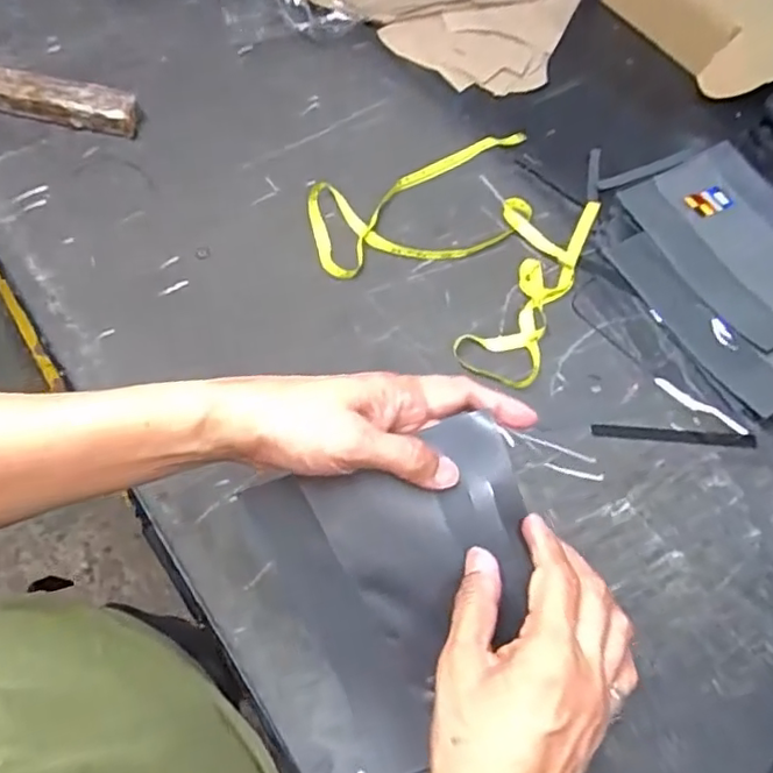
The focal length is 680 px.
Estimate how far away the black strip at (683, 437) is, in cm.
59.0
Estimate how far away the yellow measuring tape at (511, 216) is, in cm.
69.4
